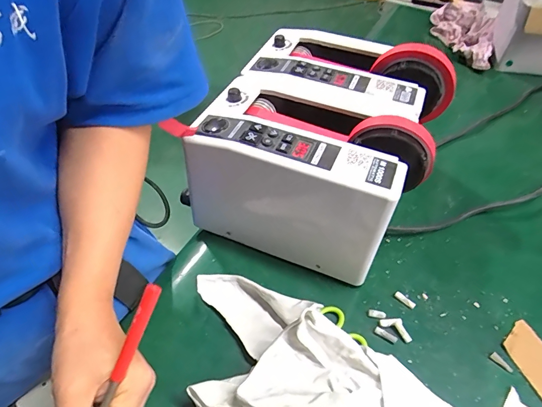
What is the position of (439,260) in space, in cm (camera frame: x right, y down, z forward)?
(19.8, 6.8, 43.7)

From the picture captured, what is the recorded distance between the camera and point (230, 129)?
357mm

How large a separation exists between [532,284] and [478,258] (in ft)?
0.194

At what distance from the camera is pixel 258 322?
0.383 metres

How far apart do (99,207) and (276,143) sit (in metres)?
0.157

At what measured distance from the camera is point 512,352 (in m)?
0.362

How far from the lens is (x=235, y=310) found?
1.271 ft

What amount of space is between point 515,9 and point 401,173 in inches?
21.30

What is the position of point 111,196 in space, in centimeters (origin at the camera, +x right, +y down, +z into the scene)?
(-12.3, -0.6, 28.6)

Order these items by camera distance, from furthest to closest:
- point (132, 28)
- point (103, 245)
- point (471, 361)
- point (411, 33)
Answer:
point (411, 33), point (471, 361), point (103, 245), point (132, 28)

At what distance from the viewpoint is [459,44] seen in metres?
0.734

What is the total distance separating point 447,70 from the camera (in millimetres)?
416

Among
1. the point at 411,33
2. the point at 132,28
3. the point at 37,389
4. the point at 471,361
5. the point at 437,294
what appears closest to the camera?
the point at 132,28

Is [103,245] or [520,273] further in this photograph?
[520,273]

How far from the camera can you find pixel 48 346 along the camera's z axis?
0.296 metres

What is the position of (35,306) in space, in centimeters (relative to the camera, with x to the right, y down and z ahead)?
(-18.2, 8.0, 28.8)

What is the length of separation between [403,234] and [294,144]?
0.675 ft

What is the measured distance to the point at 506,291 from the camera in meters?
0.413

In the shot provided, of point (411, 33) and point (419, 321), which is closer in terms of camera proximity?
point (419, 321)

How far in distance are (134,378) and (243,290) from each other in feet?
0.568

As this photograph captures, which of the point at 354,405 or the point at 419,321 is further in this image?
the point at 419,321

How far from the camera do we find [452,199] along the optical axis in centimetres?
48.3

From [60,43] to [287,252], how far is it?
0.991ft
